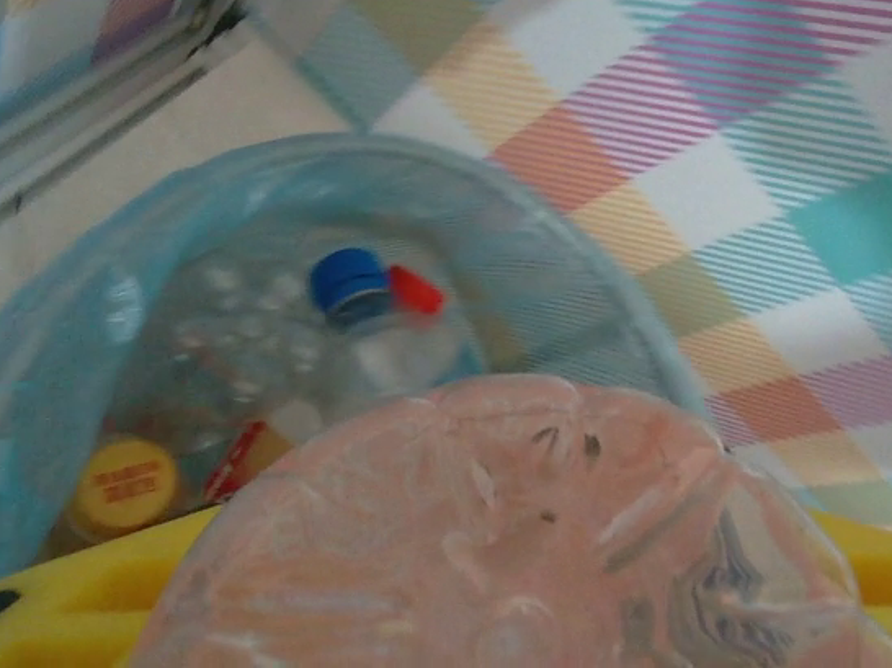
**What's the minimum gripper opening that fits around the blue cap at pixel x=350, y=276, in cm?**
3.1 centimeters

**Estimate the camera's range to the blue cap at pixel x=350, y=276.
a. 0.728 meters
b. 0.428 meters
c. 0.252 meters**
c. 0.252 meters

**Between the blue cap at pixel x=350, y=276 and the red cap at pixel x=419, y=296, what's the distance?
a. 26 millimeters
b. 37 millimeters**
b. 37 millimeters

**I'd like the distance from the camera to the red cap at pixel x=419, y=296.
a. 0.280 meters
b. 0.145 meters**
a. 0.280 meters

